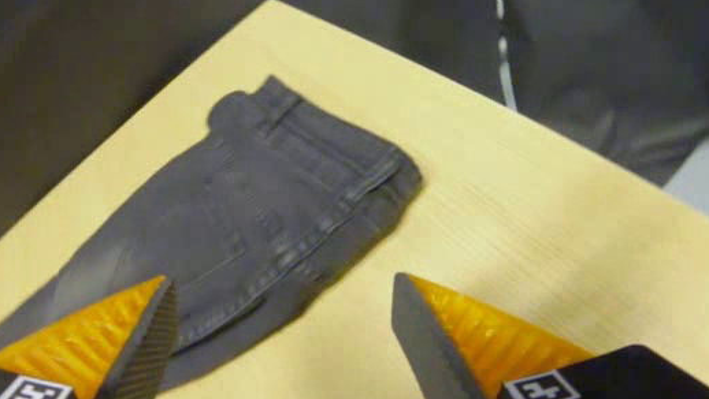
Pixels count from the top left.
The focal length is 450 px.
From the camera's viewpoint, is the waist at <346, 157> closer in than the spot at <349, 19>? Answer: Yes.
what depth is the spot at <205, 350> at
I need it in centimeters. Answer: ~20.9 centimeters.
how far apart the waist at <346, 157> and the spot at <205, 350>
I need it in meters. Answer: ~0.141 meters.
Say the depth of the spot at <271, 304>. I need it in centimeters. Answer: ~21.1 centimeters.
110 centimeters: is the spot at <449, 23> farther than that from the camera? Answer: No.
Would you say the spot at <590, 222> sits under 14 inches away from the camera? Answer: Yes.
